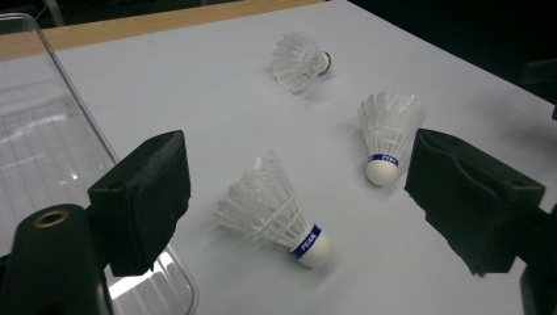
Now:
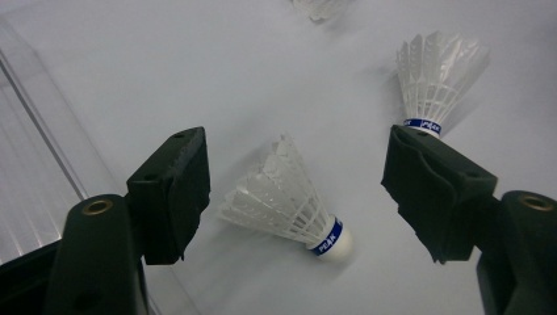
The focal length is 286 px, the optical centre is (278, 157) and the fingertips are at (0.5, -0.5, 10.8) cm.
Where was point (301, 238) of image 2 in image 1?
[284, 238]
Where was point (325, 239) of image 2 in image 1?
[305, 239]
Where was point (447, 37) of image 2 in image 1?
[391, 95]
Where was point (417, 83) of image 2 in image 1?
[374, 128]
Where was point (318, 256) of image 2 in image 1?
[299, 258]
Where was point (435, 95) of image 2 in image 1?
[389, 135]
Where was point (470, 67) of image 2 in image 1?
[412, 115]
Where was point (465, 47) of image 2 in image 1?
[405, 101]
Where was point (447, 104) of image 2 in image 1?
[399, 142]
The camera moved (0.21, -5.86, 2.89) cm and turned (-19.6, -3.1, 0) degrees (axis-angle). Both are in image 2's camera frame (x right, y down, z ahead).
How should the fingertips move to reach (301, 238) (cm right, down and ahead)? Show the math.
In image 1: (284, 238)
Lens distortion: small
Corrected for the turn = (284, 238) rotated by (19.6, 3.1, 0) degrees = (299, 138)
Parallax in y = 138 - 238 = -100 px
Pixels from centre = 138 - 157 = -19 px
Depth = (focal length * move down - pixels from centre * move ahead) / parallax = (286 * (-5.86) - (-19) * 2.89) / (-100) = (-1675.96 - (-54.91)) / (-100) = -1621.05 / (-100) = 16.2 cm
Right of the camera = (x - centre x) * depth / focal length = (301 - 278) * 16.2 / 286 = 1.3 cm
Down from the camera = (y - centre y) * depth / focal length = (238 - 157) * 16.2 / 286 = 4.6 cm
From the fingertips = (right, down, depth) - fingertips = (1.3, 4.6, 16.2) - (0.5, -0.5, 10.8) = (0.8, 5.1, 5.4) cm
Would the fingertips close on that exact spot? no
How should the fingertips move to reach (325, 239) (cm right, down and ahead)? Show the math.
In image 1: (305, 239)
Lens distortion: small
Corrected for the turn = (305, 239) rotated by (19.6, 3.1, 0) degrees = (320, 139)
Parallax in y = 139 - 239 = -100 px
Pixels from centre = 139 - 157 = -18 px
Depth = (focal length * move down - pixels from centre * move ahead) / parallax = (286 * (-5.86) - (-18) * 2.89) / (-100) = (-1675.96 - (-52.02)) / (-100) = -1623.94 / (-100) = 16.2 cm
Right of the camera = (x - centre x) * depth / focal length = (325 - 278) * 16.2 / 286 = 2.7 cm
Down from the camera = (y - centre y) * depth / focal length = (239 - 157) * 16.2 / 286 = 4.6 cm
From the fingertips = (right, down, depth) - fingertips = (2.7, 4.6, 16.2) - (0.5, -0.5, 10.8) = (2.2, 5.1, 5.4) cm
Would the fingertips close on that exact spot? no
